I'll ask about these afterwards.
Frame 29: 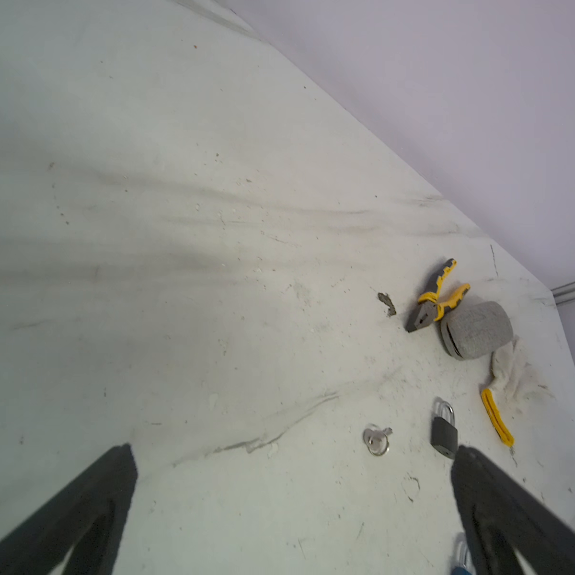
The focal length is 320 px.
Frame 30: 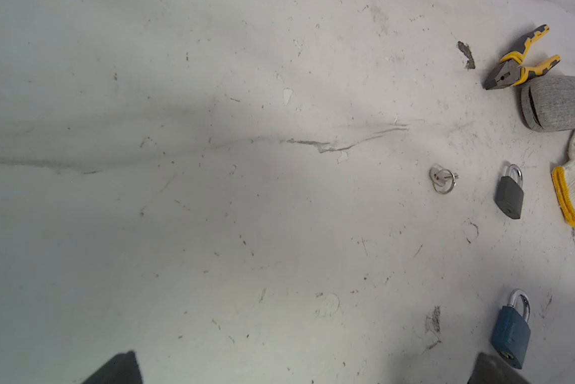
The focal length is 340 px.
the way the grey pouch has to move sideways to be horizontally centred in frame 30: left.
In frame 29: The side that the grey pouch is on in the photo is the right.
